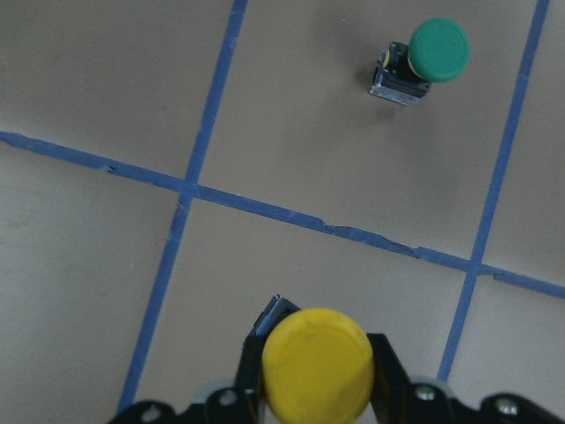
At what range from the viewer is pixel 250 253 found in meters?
0.31

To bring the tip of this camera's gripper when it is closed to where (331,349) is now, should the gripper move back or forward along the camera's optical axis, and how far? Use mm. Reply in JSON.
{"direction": "back", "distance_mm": 25}

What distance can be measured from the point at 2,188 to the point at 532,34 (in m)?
0.42

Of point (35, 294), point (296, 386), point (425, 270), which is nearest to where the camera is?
point (296, 386)

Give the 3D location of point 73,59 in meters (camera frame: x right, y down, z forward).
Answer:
(-0.150, -0.110, 0.291)

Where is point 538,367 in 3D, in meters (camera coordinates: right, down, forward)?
(0.219, 0.133, 0.352)

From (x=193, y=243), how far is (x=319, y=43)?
17.8 cm

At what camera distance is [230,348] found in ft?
1.04

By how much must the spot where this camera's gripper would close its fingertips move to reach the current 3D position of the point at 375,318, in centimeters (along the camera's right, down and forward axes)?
(6.2, 2.7, 17.0)

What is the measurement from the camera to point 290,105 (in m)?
0.31

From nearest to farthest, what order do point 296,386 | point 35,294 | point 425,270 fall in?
point 296,386 → point 35,294 → point 425,270

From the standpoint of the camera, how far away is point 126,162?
300 mm

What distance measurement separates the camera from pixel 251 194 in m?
0.31

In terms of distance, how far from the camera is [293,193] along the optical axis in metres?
0.32

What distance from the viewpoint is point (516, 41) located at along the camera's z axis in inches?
12.97

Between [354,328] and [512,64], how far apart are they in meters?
0.30

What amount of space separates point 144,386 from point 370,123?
266 mm

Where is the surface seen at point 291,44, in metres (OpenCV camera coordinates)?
(0.006, -0.127, 0.309)

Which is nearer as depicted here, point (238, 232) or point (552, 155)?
point (238, 232)

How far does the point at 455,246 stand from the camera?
335 millimetres

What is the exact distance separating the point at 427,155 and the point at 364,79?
79 mm

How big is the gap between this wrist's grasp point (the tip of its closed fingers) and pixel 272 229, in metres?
0.16

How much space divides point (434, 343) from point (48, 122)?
343 millimetres

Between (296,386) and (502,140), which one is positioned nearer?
(296,386)

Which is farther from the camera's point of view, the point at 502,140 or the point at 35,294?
the point at 502,140

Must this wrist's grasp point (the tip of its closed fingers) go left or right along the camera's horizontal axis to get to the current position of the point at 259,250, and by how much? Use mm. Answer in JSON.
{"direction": "left", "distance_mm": 31}

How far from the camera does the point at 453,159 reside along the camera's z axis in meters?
0.33
